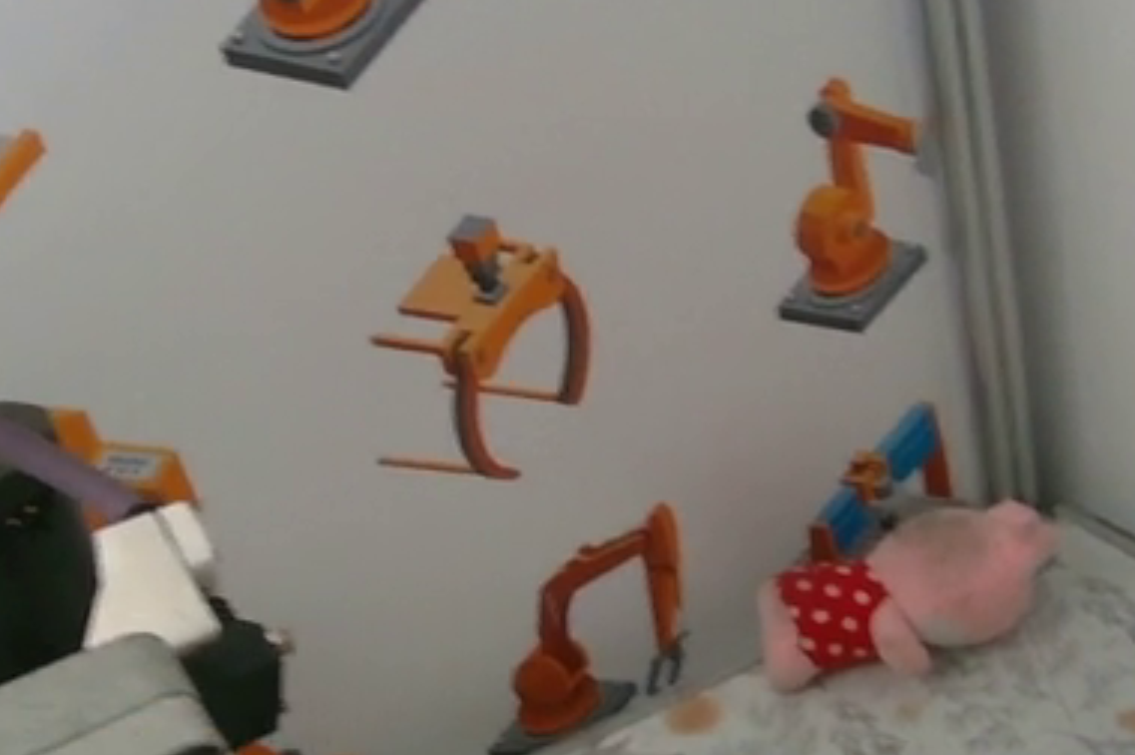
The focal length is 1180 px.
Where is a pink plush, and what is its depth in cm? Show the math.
Location: (944, 582)
Edge pixels: (764, 660), (1056, 535)
Size in pixels = sqrt((1056 - 764)^2 + (660 - 535)^2) = 318 px
Actual size: about 20.6 cm
Distance from the camera = focal length * actual size / size in pixels = 1180 * 20.6 / 318 = 76.4 cm
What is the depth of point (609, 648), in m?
0.900
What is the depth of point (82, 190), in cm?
68.2
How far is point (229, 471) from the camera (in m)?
0.763
